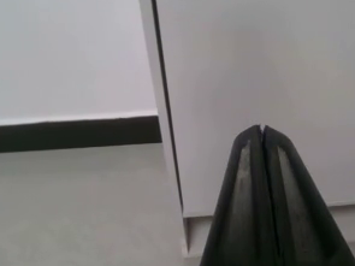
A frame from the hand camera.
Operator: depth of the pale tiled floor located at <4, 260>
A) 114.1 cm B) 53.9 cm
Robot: B
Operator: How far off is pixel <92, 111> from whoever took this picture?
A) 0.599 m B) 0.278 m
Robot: A
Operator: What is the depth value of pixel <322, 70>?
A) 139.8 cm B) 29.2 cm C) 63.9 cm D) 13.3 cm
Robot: B
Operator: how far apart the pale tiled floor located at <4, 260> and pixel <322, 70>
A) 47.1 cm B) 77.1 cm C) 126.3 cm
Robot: A
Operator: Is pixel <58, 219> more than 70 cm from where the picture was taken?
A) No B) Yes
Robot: A
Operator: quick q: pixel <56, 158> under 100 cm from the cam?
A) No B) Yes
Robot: B
